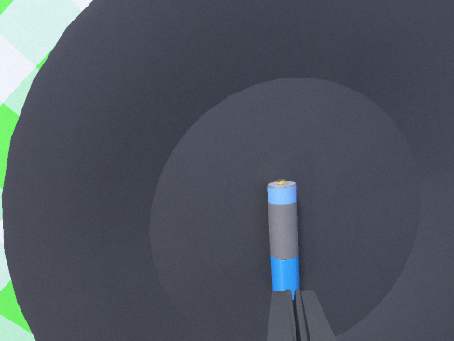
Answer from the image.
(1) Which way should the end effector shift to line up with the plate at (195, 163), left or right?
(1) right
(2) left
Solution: (2) left
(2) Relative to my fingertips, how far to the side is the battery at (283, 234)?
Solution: Left: 0.001 metres
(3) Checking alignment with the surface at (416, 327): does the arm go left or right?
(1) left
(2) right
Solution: (2) right
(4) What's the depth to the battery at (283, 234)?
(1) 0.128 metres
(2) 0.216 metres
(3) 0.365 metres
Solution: (1) 0.128 metres
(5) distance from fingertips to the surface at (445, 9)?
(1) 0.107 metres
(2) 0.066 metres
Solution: (1) 0.107 metres
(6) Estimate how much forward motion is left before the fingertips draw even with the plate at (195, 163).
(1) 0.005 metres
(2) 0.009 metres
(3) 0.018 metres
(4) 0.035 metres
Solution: (4) 0.035 metres
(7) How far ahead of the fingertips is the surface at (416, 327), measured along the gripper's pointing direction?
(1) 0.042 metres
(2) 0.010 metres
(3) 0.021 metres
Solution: (3) 0.021 metres
